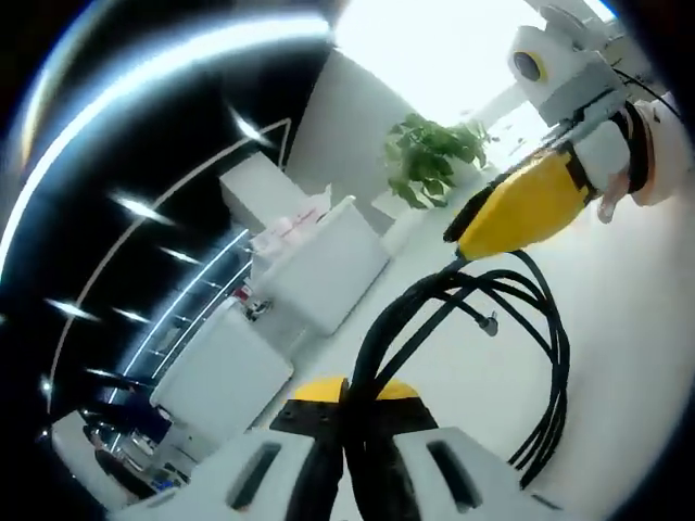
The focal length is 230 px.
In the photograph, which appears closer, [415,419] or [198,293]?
[415,419]

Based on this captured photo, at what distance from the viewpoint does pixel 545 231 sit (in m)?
0.070

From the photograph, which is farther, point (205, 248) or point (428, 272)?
point (205, 248)

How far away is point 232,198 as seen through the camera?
271.0 cm

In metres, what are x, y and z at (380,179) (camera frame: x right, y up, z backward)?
(0.332, 1.126, -2.872)

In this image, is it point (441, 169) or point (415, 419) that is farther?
point (441, 169)

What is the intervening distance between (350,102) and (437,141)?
227.9 centimetres

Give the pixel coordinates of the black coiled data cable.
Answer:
(559,376)

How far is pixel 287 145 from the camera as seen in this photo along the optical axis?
344.5 centimetres

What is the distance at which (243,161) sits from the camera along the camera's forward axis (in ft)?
8.943

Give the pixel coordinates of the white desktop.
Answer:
(609, 282)

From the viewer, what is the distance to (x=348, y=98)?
87.14 inches

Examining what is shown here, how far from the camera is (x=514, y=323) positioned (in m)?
0.187

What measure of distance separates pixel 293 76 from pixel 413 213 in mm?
2719

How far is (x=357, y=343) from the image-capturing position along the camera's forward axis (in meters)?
0.453

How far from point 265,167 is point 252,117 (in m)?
0.771

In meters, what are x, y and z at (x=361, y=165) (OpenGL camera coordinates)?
(0.076, 1.348, -2.908)

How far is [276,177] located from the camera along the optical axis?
9.436 feet

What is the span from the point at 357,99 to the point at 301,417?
288.4 cm
